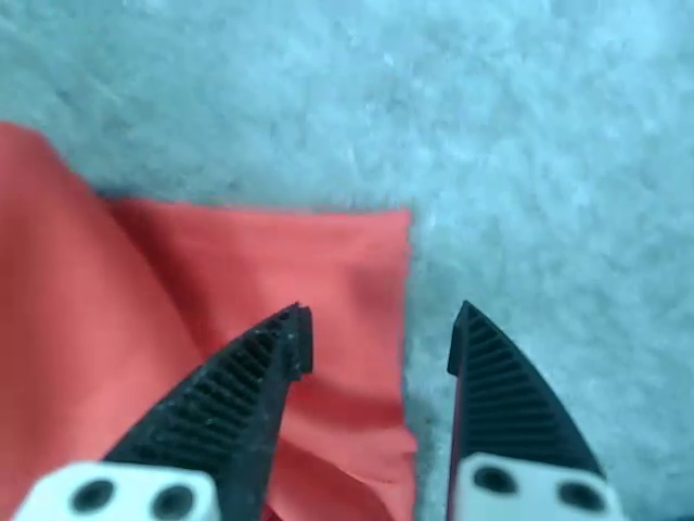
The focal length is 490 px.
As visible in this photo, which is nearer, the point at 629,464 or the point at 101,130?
the point at 101,130

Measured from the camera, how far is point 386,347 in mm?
153

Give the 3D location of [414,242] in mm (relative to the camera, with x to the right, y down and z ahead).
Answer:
(21, -3, 138)

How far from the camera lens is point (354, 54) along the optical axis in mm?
118

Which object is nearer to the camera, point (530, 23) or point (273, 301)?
point (530, 23)

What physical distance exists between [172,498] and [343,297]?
8.0 centimetres

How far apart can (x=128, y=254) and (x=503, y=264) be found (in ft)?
0.325

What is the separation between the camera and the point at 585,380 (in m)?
0.157

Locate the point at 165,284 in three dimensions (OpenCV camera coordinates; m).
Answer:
(-0.050, 0.009, 0.141)

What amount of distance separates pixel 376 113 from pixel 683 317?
0.110 meters

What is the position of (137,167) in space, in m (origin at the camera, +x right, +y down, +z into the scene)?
(-0.054, -0.023, 0.131)

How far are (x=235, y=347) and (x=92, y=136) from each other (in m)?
0.068

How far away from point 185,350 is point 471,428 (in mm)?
73

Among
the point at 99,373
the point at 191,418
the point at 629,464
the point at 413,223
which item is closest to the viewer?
the point at 191,418

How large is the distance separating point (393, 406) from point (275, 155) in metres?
0.088

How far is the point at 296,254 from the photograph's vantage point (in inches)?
5.52

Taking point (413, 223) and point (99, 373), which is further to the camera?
point (413, 223)

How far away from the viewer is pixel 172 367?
0.120 meters

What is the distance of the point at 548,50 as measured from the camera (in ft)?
0.385

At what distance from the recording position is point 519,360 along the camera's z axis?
104 mm

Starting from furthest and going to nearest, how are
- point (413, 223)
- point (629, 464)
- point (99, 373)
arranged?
1. point (629, 464)
2. point (413, 223)
3. point (99, 373)

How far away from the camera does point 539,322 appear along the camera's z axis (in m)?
0.149

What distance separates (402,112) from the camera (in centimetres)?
12.4
